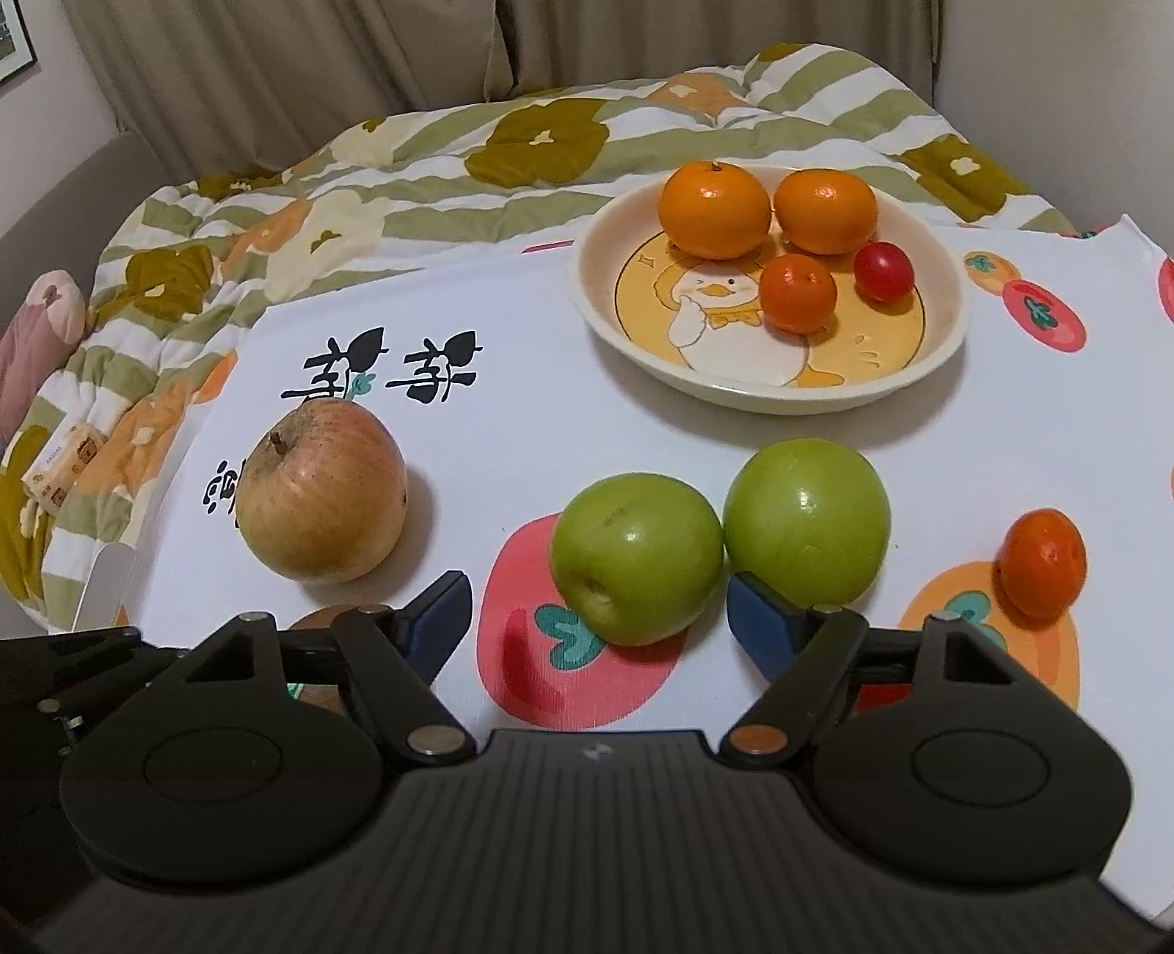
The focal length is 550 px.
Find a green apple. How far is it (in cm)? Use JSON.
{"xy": [637, 555], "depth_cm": 14.9}
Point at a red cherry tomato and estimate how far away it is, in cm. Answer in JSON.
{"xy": [882, 269], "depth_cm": 22.9}
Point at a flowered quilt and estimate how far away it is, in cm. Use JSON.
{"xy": [417, 190], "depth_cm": 80.4}
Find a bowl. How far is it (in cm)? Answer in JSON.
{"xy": [633, 279], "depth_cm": 28.1}
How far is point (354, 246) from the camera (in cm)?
73.7
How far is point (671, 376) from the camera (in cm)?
20.0
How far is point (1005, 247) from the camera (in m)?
0.27
